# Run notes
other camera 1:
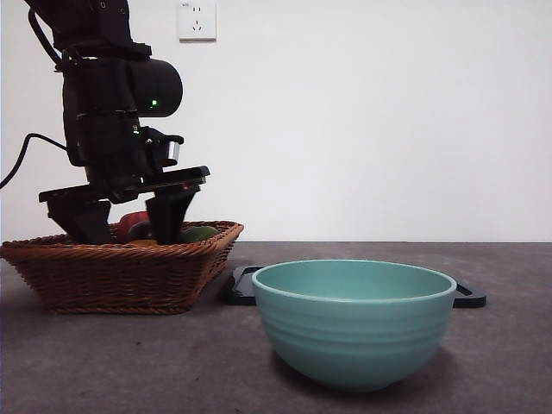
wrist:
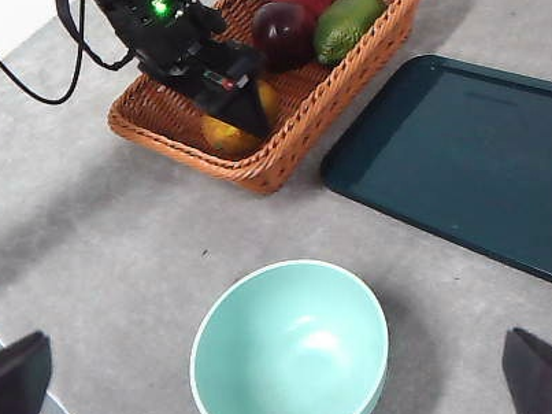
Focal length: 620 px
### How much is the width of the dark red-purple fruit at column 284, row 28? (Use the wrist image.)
5.5 cm.

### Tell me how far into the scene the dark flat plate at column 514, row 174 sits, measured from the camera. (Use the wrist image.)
45.0 cm.

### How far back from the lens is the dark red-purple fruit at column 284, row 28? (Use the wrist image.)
55.2 cm.

